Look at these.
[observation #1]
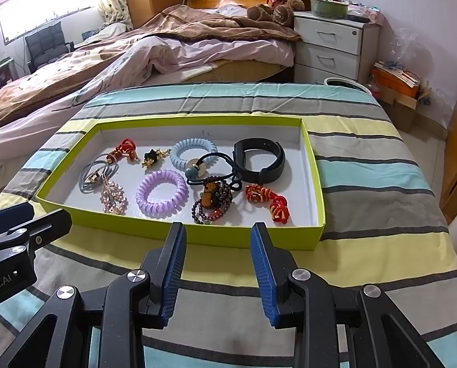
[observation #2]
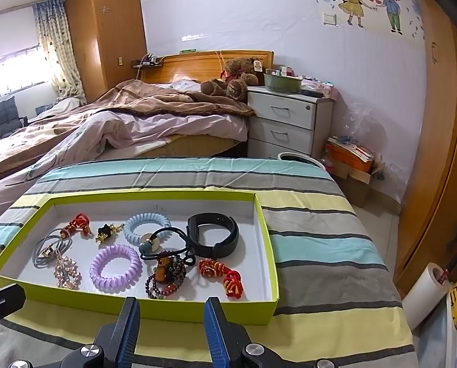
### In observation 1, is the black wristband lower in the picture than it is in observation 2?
No.

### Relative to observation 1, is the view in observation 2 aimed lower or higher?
Higher.

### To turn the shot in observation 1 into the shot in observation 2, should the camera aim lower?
No.

